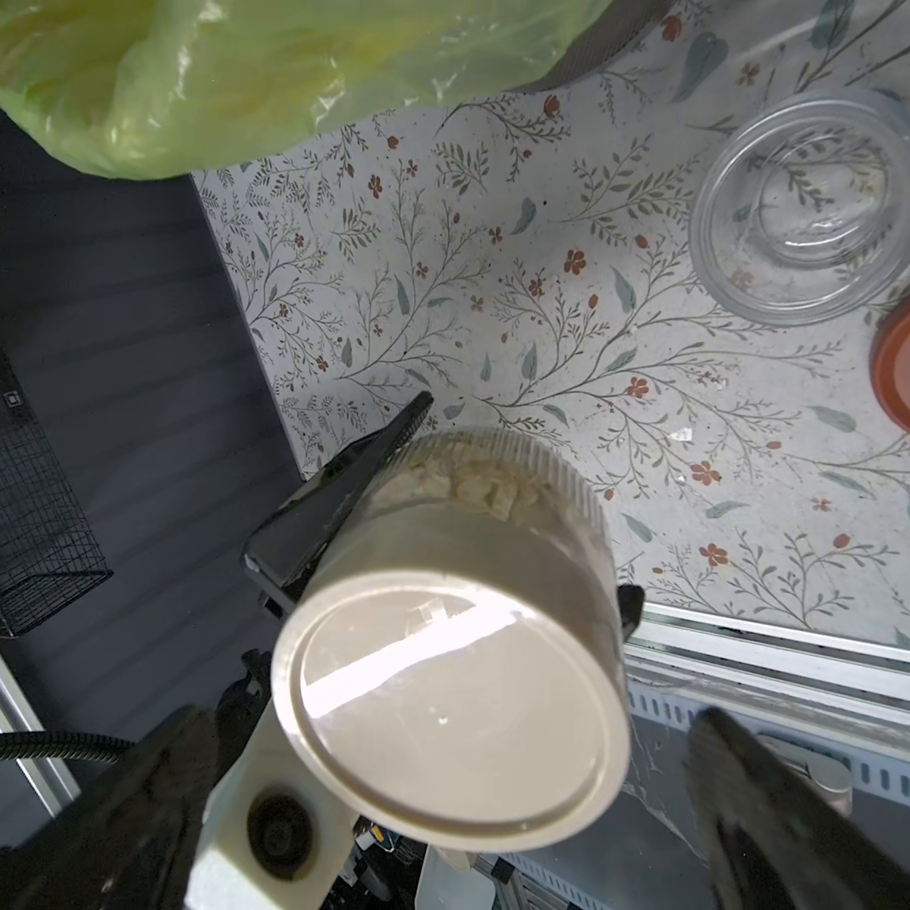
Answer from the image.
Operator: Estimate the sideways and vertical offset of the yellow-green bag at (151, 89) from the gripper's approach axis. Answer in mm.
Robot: left by 72, up by 104
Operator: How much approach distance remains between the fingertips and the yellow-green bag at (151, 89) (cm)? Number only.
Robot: 7.8
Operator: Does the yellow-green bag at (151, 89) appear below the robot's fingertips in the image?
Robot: no
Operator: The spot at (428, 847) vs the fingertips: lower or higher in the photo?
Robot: lower
